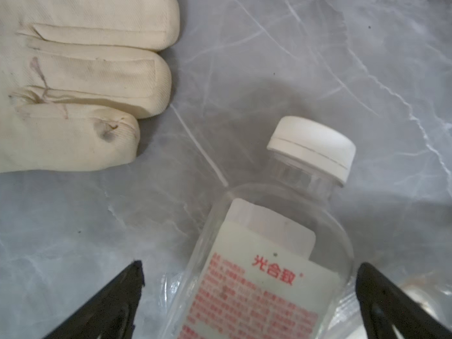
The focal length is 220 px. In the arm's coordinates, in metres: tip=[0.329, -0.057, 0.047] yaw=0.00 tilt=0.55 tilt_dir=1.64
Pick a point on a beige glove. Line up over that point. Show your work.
Beige glove: pixel (52, 77)
Where the gripper would land: (246, 280)
Offset right in the picture ≈ -0.111 m
Offset up in the picture ≈ 0.094 m
Picture right, in the arm's axes = (cos(yaw), sin(yaw)) = (cos(0.00), sin(0.00)) = (1.000, 0.000)
Picture up, in the arm's axes = (-sin(yaw), cos(yaw)) = (0.000, 1.000)
Move = offset right × picture right + offset up × picture up = -0.111 × (1.000, 0.000) + 0.094 × (0.000, 1.000) = (-0.111, 0.094) m
New position = tip + move = (0.329, -0.057) + (-0.111, 0.094) = (0.218, 0.037) m
Length of the move = √((-0.111)² + 0.094²) = 0.145 m
Lined up before moving (within 0.02 m)? 0.145 ≥ 0.02, so no
